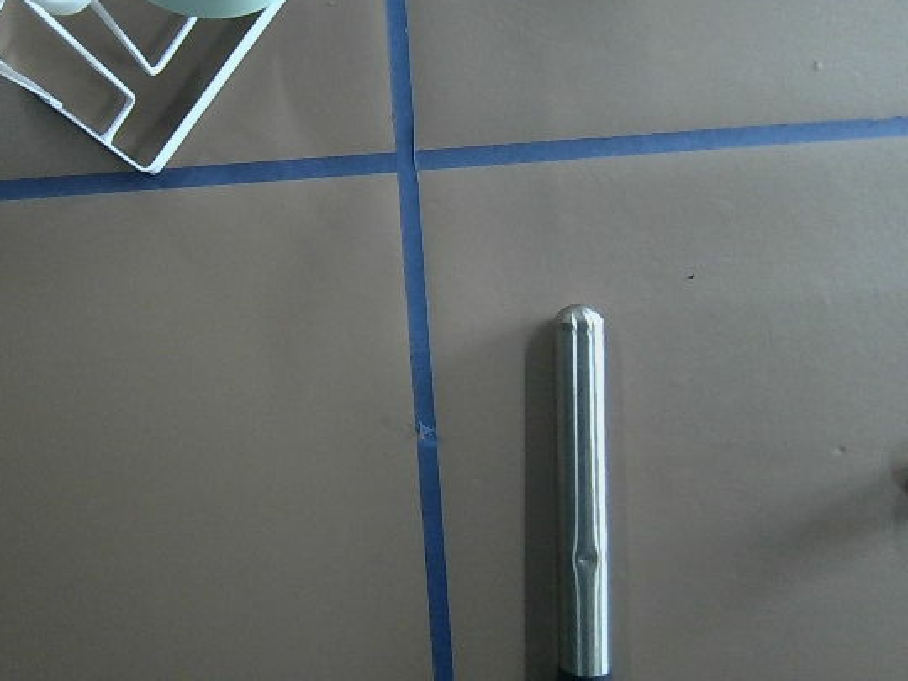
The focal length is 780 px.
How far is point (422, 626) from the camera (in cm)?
38.4
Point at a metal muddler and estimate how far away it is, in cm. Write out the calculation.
Pixel: (584, 646)
Edge pixels: (558, 493), (607, 492)
Size in the image = sqrt((607 - 558)^2 + (493 - 492)^2) = 49 px
True size: about 2.2 cm
Distance from the camera = focal length * true size / size in the image = 780 * 2.2 / 49 = 35.0 cm
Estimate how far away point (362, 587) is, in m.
0.383
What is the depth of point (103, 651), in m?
0.380
